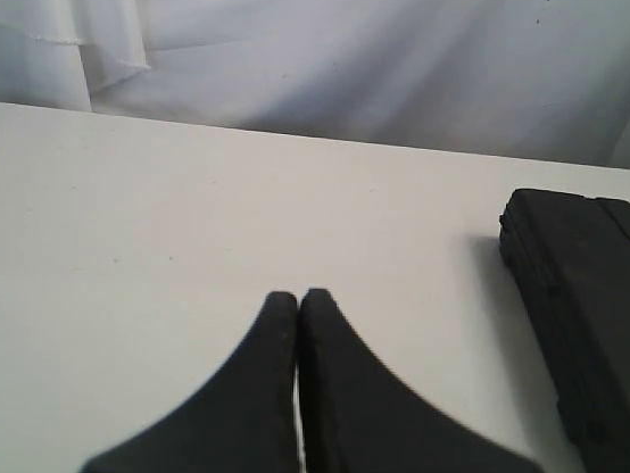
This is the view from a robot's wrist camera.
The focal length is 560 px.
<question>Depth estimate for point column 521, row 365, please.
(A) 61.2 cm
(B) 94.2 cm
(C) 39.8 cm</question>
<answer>(C)</answer>
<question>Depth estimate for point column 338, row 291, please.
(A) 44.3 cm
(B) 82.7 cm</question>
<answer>(A)</answer>
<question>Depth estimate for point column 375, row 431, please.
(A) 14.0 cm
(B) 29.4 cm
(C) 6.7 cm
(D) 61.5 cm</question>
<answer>(C)</answer>
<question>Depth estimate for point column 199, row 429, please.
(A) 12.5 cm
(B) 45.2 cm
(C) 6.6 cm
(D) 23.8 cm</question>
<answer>(C)</answer>
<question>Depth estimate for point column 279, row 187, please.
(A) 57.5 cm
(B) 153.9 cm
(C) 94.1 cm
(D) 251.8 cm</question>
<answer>(A)</answer>
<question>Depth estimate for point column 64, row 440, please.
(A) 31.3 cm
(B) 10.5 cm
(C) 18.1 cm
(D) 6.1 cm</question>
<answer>(A)</answer>
